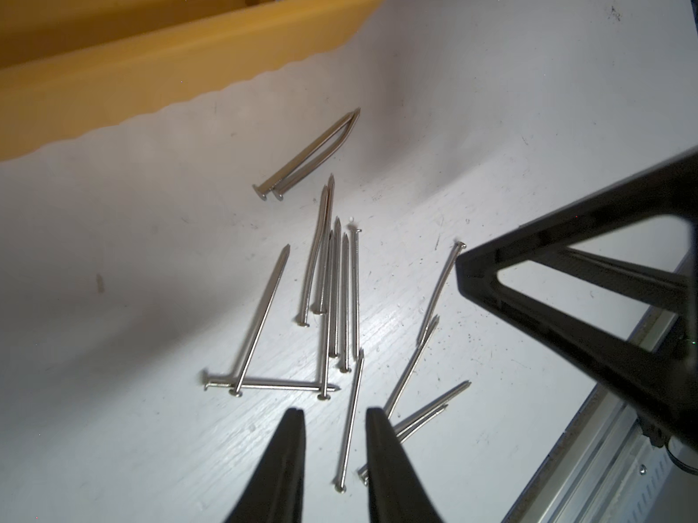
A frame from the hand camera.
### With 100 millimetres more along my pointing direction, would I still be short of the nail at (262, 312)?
nope

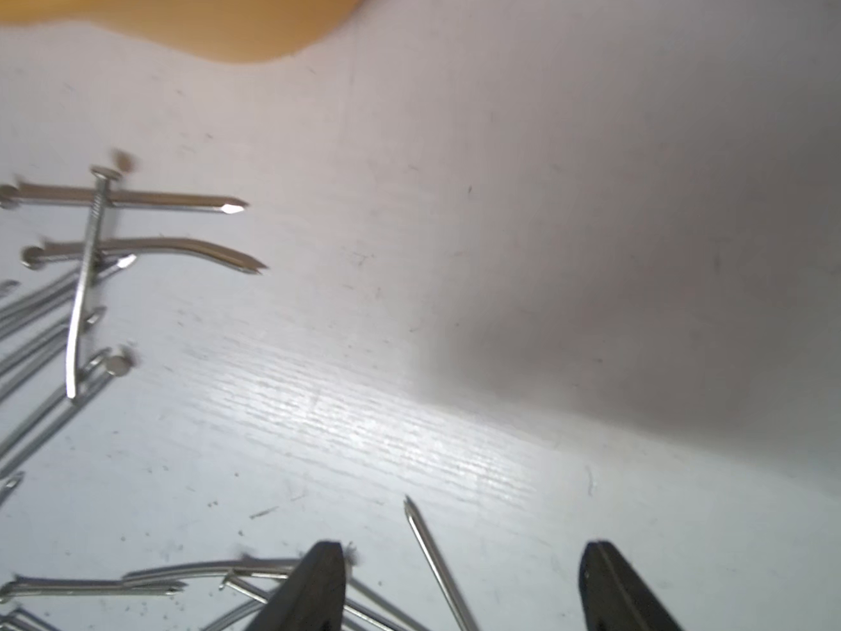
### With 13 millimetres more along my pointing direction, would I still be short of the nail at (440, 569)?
yep

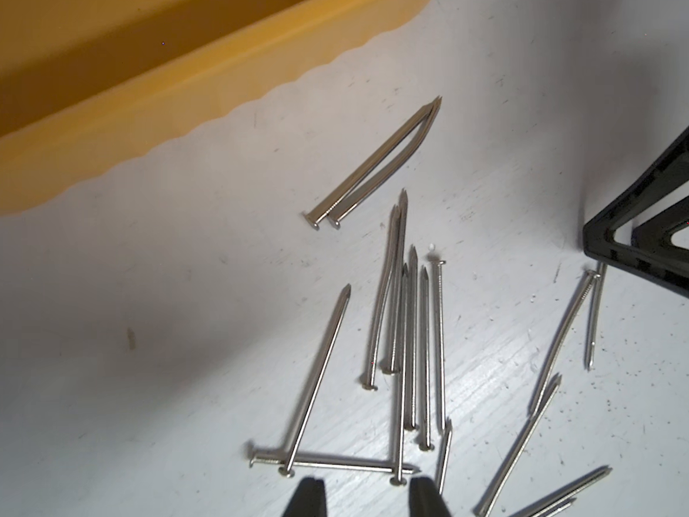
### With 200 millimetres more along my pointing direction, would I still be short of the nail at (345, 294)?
nope

